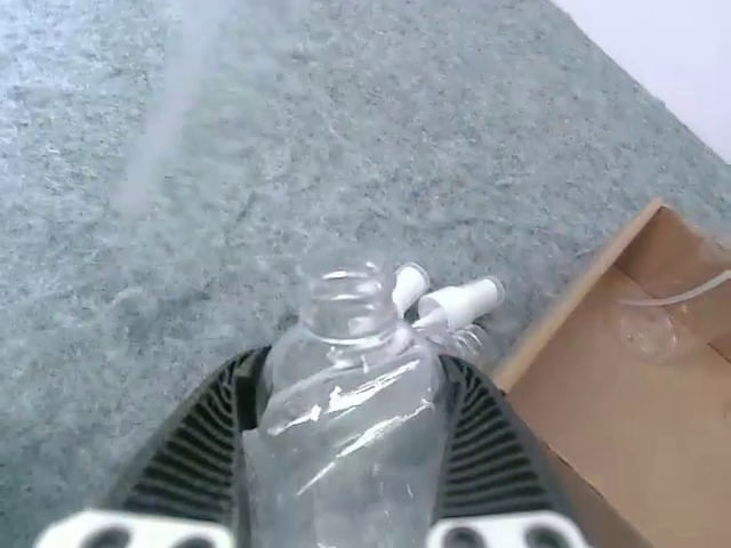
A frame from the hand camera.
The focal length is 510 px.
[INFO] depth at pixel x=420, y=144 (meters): 0.359
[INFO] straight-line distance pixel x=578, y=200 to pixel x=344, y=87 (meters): 0.185
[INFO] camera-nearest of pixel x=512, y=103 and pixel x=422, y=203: pixel x=422, y=203
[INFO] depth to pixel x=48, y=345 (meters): 0.227
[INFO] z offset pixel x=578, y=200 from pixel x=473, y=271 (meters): 0.051
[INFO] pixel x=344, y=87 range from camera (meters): 0.367
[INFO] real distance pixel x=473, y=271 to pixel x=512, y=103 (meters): 0.161
